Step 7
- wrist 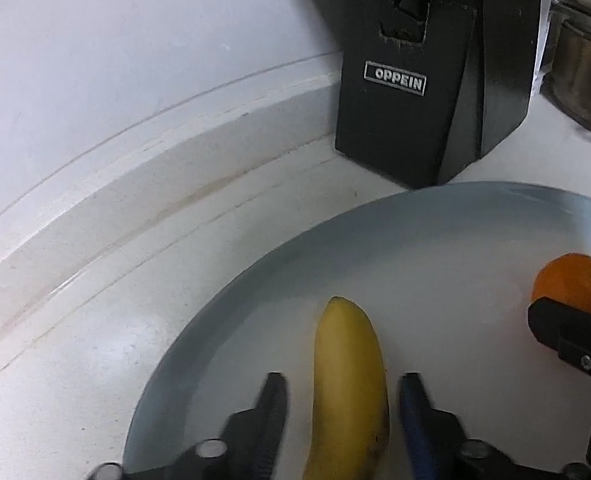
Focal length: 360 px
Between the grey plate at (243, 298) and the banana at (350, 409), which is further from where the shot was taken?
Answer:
The grey plate
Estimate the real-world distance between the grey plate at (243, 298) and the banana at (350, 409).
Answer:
2.6 inches
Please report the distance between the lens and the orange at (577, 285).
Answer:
4.3 inches
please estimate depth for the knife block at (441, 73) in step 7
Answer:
6.4 inches
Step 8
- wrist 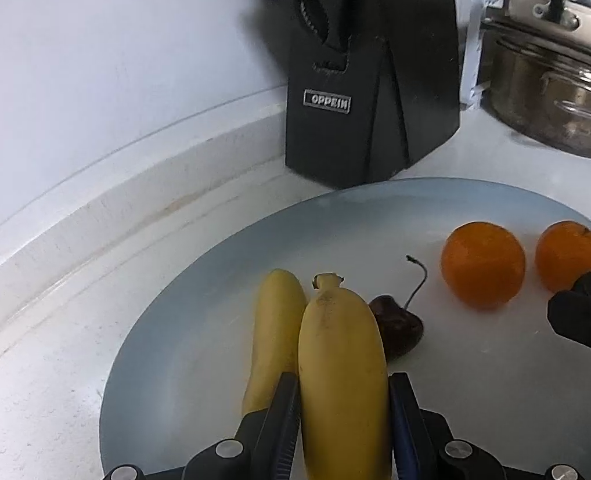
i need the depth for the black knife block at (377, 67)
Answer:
8.1 inches
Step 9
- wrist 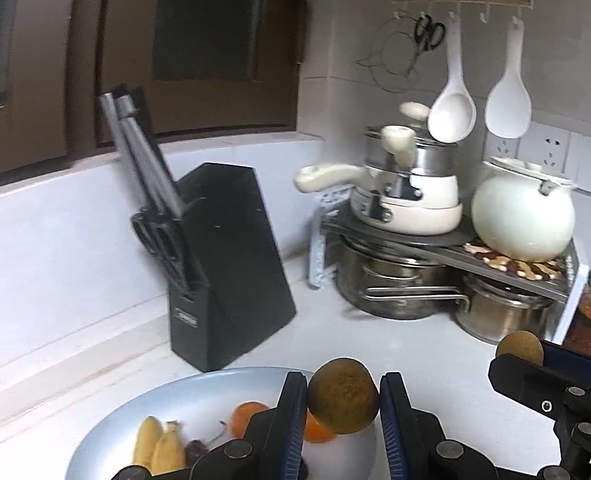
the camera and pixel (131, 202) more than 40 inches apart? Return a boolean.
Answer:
False
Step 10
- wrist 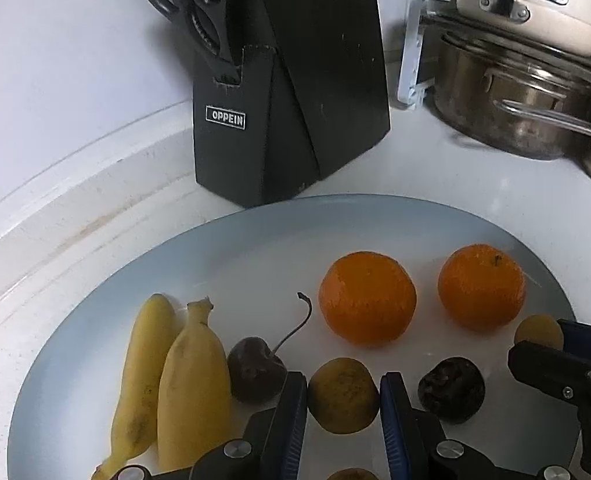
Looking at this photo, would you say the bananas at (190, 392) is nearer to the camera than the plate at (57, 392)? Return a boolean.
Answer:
True
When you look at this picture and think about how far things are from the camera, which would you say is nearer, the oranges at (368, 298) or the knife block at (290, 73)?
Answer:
The oranges
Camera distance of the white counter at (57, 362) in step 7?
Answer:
6.3 inches
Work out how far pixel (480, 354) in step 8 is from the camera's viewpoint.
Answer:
5.9 inches
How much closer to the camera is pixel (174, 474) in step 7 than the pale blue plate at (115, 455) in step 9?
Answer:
8.2 inches
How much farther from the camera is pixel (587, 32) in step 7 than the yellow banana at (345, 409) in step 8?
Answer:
5.3 inches
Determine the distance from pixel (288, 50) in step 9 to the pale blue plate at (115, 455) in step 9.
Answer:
25.2 inches
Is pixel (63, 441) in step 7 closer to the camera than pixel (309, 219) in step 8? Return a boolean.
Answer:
True
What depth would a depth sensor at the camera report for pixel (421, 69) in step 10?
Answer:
14.8 inches
